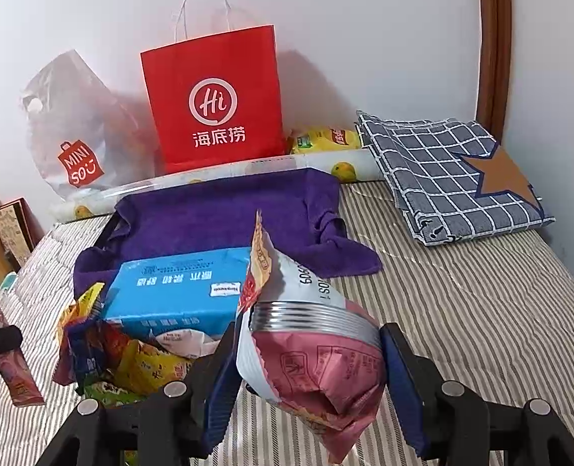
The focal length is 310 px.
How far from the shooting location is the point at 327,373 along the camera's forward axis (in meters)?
0.083

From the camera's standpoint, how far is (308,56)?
0.550 m

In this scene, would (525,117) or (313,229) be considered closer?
(313,229)

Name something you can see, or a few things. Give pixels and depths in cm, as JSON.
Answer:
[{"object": "red paper bag", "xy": [215, 103], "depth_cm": 48.2}, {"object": "white plastic bag", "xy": [72, 133], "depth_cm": 44.0}, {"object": "folded checked cloth", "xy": [449, 173], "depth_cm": 44.3}, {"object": "blue tissue pack", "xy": [178, 294], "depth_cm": 25.9}, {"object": "purple cloth-lined tray", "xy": [228, 218], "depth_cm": 45.6}]

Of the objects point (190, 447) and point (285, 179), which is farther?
point (285, 179)

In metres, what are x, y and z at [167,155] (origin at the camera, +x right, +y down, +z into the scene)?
(-0.225, -0.146, 0.538)

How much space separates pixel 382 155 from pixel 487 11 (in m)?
0.467

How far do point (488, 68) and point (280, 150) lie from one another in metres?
0.505

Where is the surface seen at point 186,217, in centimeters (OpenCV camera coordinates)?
(-15.9, -2.6, 47.4)

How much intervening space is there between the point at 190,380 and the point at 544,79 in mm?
680

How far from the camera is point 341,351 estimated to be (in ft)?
0.286

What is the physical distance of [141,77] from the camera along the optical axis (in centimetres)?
55.0

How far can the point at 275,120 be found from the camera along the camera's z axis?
50.1 cm

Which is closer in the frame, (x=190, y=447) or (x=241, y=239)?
(x=190, y=447)

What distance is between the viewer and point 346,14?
0.496 meters

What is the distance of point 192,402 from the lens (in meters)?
0.070

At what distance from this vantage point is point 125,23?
1.562 ft

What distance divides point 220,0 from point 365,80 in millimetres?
342
